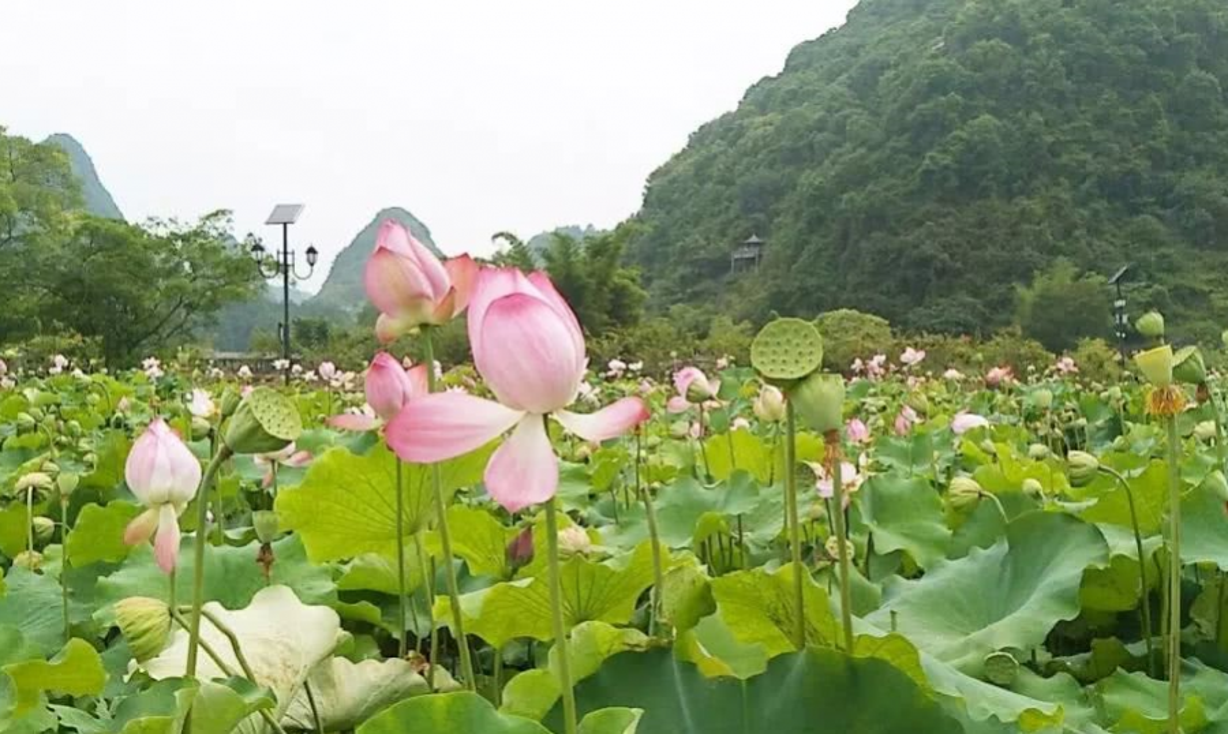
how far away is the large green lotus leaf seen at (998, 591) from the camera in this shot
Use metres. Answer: ~2.78m.
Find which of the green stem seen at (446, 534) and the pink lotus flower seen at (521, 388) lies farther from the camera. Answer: The green stem.
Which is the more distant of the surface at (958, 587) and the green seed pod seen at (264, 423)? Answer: The surface at (958, 587).
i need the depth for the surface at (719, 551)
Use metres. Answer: ~3.54m.
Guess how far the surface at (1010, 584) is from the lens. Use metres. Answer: ~2.77m.
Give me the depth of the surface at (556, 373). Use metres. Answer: ~1.81m.
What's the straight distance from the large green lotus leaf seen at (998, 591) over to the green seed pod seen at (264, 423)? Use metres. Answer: ~1.31m.
